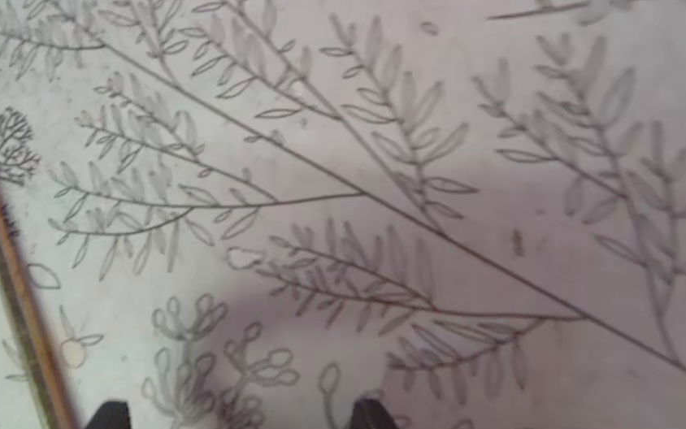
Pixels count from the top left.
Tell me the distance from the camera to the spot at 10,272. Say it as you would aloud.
One hundred twelve millimetres
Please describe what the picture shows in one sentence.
The picture shows a slightly blurry close view of a pale surface decorated with dark line drawings of leafy branches, with a thin brown and greenish strip at the left and two dark tips at the bottom edge.
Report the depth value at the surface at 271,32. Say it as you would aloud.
One hundred five millimetres
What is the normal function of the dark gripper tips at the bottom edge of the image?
Grasping and holding objects
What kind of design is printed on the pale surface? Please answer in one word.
Botanical
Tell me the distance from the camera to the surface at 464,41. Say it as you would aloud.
One hundred one millimetres
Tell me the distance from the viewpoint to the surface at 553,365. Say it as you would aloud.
One hundred five millimetres
